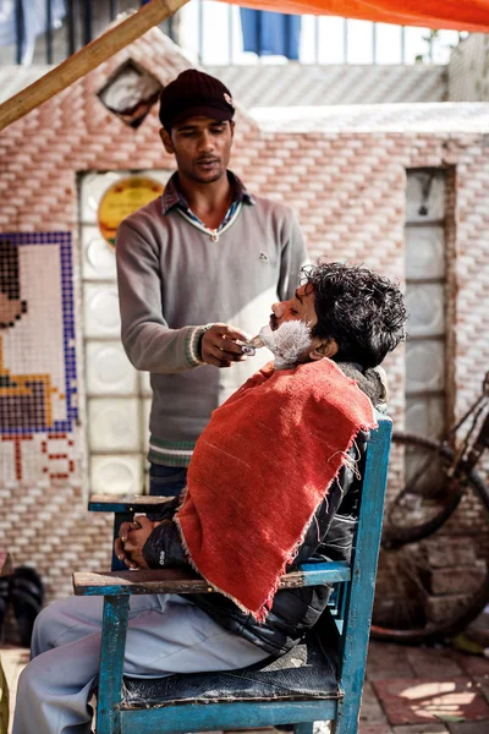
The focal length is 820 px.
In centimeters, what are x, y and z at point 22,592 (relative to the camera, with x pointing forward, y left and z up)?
(377, 103, -104)

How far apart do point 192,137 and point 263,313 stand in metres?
0.62

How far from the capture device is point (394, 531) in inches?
153

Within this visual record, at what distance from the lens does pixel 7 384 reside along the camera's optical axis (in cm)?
384

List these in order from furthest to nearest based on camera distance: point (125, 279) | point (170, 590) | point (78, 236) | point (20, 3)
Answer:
1. point (20, 3)
2. point (78, 236)
3. point (125, 279)
4. point (170, 590)

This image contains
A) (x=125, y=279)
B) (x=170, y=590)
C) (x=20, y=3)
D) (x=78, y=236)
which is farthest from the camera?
(x=20, y=3)

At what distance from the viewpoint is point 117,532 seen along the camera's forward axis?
230 centimetres

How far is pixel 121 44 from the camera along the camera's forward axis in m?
2.04

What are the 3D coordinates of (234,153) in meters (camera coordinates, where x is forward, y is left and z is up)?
(3.85, 0.05, 1.01)

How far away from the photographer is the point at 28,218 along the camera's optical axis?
150 inches

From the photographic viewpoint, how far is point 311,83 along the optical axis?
6.71 m

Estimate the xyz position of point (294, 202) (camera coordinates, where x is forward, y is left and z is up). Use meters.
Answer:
(3.90, -0.24, 0.79)

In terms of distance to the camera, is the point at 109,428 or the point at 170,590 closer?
the point at 170,590

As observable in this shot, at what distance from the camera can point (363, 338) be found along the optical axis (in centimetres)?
195

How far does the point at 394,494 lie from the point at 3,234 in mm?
2262

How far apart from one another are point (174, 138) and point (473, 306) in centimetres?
192

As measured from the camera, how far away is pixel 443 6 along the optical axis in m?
2.45

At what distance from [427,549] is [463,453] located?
53 cm

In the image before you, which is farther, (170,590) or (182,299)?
(182,299)

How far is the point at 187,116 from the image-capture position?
8.56ft

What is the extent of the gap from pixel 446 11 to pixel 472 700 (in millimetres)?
2526

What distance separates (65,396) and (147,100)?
144cm

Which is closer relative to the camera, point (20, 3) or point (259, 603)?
point (259, 603)
